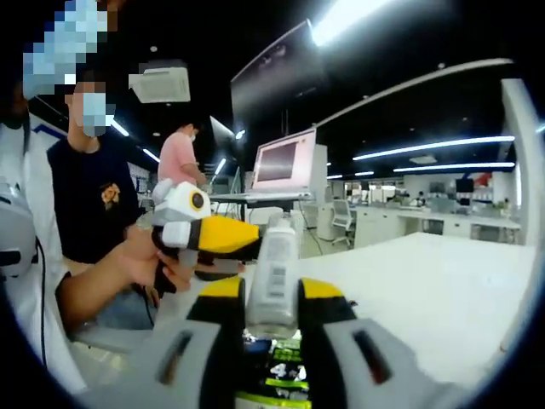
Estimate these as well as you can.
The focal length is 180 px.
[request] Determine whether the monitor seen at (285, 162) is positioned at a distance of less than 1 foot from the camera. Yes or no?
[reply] no
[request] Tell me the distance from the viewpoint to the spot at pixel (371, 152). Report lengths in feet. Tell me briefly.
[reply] Roughly 14.6 feet.
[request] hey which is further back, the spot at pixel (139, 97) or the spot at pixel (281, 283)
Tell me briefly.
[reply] It would be the spot at pixel (139, 97).
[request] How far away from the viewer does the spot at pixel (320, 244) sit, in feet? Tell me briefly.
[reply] Roughly 11.6 feet.
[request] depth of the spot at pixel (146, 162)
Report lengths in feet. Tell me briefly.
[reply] It's roughly 15.9 feet from the lens.
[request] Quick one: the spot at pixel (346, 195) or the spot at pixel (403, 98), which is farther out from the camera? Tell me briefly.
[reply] The farther one is the spot at pixel (346, 195).
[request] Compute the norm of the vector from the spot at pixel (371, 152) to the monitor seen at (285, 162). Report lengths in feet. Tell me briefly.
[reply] Close to 15.9 feet.
